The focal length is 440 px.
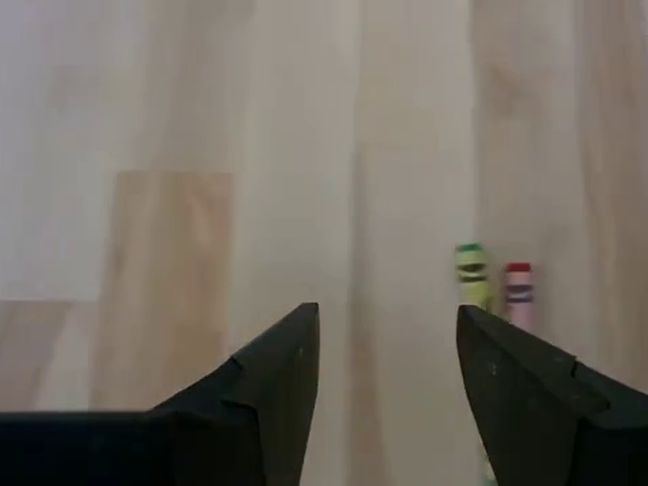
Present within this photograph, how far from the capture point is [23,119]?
0.166 m

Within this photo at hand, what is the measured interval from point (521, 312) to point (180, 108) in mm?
147

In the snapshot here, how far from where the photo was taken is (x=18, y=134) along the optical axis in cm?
16.5

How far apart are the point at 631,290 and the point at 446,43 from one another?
0.393 feet

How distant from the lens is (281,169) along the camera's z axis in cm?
16.4

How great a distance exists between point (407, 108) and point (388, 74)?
16mm

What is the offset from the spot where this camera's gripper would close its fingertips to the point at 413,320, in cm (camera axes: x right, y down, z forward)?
(1.6, 0.8, 4.7)

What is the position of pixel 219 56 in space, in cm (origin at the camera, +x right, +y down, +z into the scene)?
(-4.0, -7.2, 17.1)

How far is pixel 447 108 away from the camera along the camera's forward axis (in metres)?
0.168

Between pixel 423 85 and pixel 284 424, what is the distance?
142 millimetres

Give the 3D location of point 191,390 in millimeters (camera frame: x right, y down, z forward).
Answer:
(-19, 21, 64)

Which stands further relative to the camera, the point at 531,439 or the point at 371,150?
the point at 371,150

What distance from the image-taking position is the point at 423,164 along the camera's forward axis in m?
0.165

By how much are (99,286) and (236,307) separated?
0.048 meters

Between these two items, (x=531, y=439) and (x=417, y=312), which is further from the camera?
(x=417, y=312)

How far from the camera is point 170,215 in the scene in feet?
0.528

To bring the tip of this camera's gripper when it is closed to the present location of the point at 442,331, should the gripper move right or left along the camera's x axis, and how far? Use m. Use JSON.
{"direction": "right", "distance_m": 0.026}

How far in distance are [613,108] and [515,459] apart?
0.156 meters

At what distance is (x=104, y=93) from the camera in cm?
16.8

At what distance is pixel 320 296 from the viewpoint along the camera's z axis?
0.157 meters

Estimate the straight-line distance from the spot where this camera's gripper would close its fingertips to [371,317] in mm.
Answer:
48

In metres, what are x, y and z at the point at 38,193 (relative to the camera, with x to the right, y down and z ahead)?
(-0.102, -0.018, 0.162)

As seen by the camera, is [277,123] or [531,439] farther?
[277,123]

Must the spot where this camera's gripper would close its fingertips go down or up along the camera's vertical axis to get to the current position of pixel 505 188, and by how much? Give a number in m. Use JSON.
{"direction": "up", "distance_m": 0.041}

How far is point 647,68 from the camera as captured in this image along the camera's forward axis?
17.2cm
